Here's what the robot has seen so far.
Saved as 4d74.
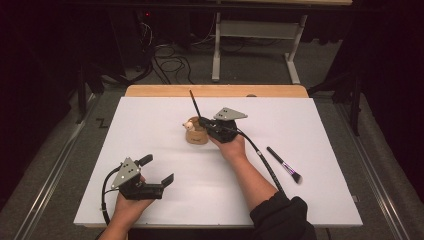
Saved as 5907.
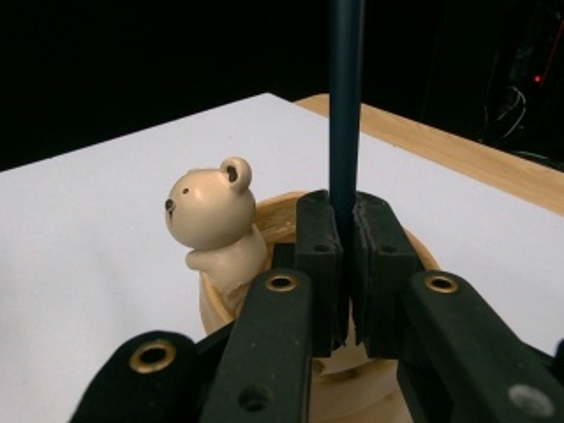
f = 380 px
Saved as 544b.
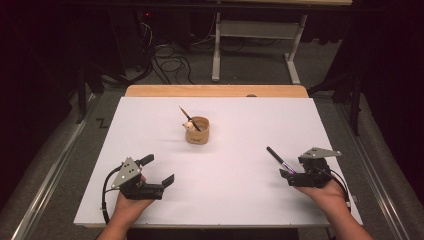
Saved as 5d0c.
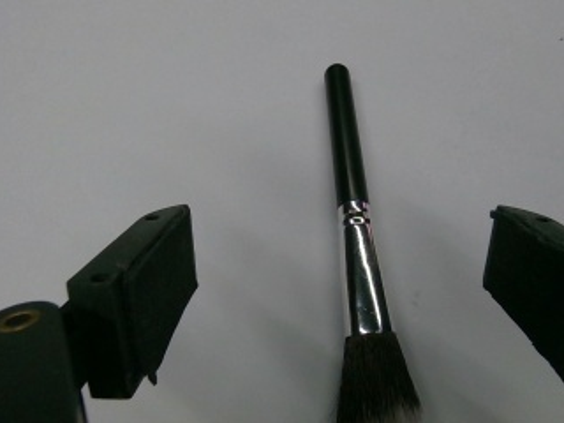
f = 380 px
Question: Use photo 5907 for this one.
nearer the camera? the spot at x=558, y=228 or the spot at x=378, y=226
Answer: The spot at x=378, y=226 is nearer the lens.

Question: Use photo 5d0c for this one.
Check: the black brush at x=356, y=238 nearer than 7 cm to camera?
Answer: No.

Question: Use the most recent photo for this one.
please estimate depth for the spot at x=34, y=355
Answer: Approximately 5.4 cm.

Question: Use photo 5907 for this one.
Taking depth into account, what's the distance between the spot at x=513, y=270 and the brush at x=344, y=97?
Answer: 18.2 cm

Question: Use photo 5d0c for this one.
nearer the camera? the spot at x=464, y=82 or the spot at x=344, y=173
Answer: The spot at x=344, y=173 is nearer the lens.

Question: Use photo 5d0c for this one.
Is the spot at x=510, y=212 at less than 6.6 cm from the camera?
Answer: No.

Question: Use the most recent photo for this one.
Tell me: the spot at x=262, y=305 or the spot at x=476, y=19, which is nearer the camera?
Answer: The spot at x=262, y=305, I think.

